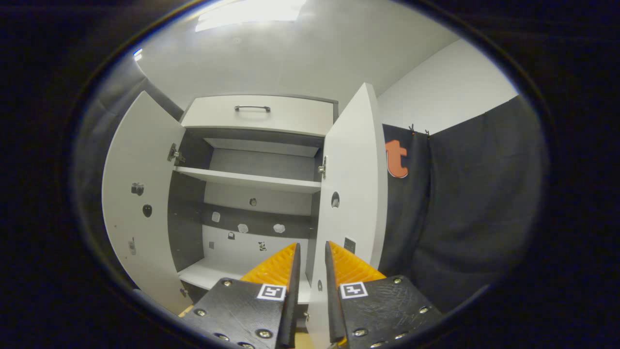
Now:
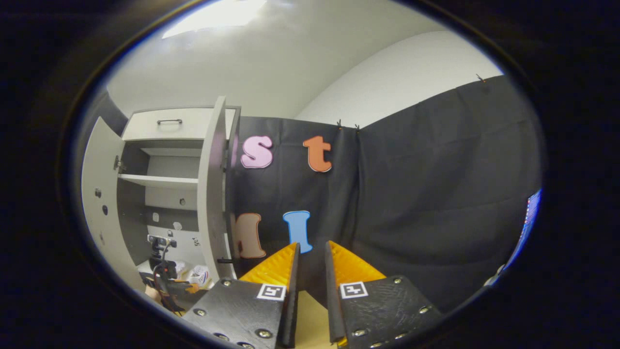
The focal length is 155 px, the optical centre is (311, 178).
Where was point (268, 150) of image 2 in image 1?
hidden
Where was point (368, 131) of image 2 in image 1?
[438, 138]
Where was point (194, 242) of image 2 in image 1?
[260, 246]
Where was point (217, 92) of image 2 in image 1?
[274, 90]
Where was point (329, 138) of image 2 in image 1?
[405, 143]
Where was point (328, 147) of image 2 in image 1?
[405, 152]
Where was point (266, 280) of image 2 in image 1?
on the gripper
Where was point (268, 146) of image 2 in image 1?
hidden
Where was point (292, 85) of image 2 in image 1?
[351, 85]
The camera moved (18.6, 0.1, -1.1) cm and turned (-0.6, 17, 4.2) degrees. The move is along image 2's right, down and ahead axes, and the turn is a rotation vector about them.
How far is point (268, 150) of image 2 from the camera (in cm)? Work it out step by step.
In image 1: hidden, so can't triangulate
Depth ≈ 84.5 cm
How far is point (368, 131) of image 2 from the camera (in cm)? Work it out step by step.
In image 1: (438, 138)
Lens distortion: too large to triangulate
Depth ≈ 102.0 cm
